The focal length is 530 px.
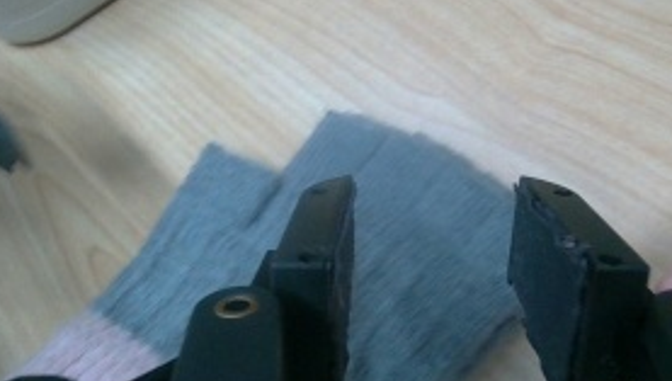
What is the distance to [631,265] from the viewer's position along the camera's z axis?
0.221 feet

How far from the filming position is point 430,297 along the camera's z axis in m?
0.142

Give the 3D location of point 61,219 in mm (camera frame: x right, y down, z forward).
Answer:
(-104, 11, 212)

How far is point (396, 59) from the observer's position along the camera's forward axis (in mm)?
216

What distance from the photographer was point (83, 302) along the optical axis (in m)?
0.190

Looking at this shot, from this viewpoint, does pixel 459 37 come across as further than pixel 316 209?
Yes

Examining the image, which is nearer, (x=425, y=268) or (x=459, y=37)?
(x=425, y=268)

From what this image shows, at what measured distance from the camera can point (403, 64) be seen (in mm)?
213

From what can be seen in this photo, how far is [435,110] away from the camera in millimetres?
198

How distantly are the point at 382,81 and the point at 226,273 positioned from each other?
0.097m

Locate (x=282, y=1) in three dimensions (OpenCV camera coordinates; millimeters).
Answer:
(-24, -89, 251)

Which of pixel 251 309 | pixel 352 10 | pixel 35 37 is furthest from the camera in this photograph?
pixel 35 37

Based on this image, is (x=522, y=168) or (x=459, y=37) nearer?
(x=522, y=168)

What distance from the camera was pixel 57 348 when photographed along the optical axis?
177mm

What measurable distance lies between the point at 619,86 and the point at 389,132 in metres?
0.087

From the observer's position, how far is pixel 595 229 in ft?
0.253

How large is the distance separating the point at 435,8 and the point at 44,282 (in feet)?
0.614

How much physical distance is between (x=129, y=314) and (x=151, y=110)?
9.3 cm

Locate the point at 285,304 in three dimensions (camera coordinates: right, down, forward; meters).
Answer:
(-0.007, 0.016, 0.074)

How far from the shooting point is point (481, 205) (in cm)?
16.0

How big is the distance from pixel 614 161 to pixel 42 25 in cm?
25.9

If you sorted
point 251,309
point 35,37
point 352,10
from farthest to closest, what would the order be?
point 35,37 > point 352,10 > point 251,309

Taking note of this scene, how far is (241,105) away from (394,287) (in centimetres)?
11.1
